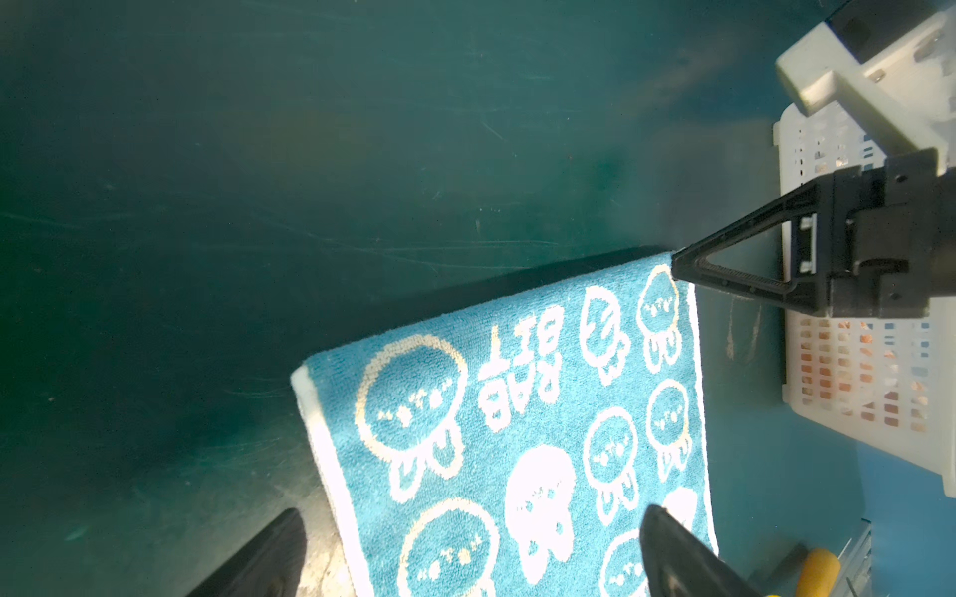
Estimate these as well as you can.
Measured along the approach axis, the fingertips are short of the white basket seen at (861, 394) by 151 mm.
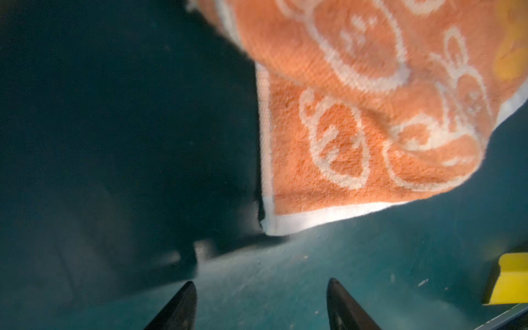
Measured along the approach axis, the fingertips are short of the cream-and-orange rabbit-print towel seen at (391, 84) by 22 mm.
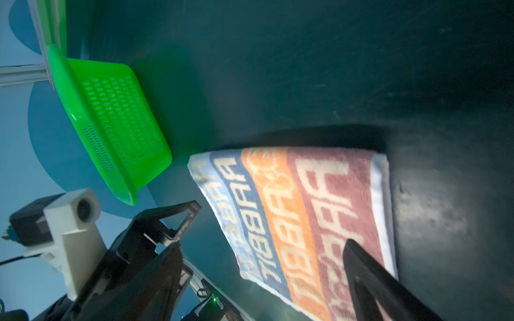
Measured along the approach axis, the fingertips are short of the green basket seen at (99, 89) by 230 mm.
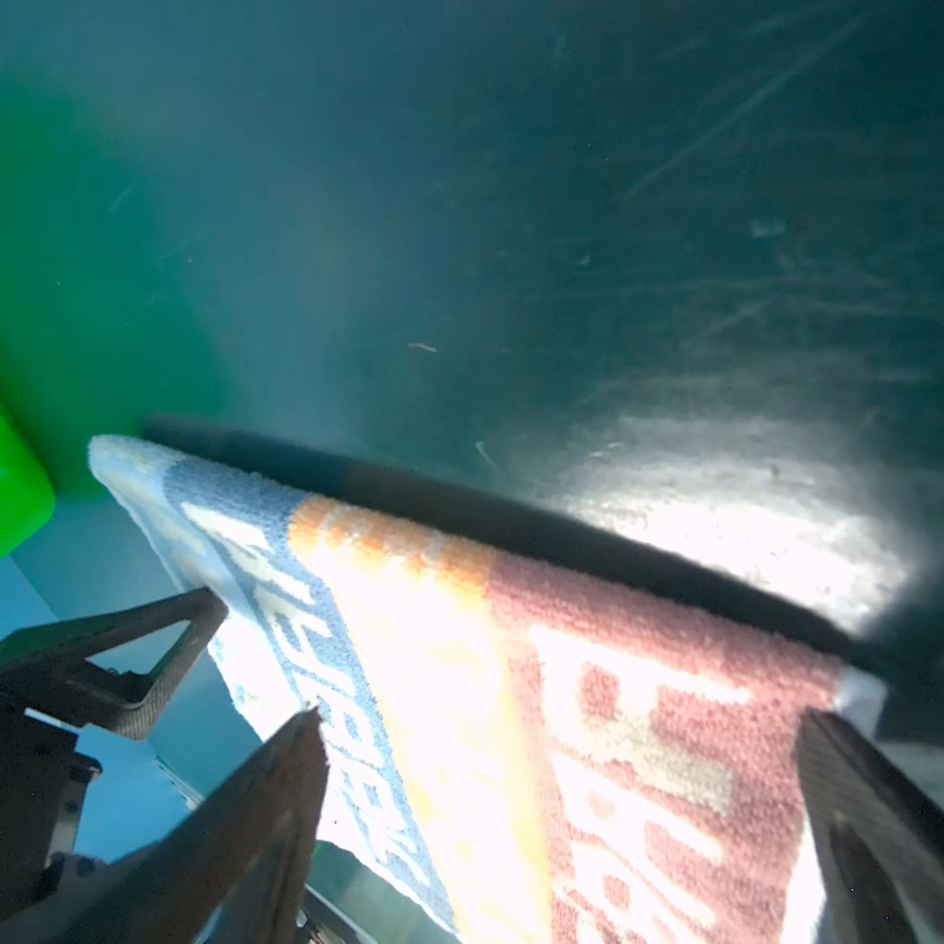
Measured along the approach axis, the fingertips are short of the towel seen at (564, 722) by 18 mm.
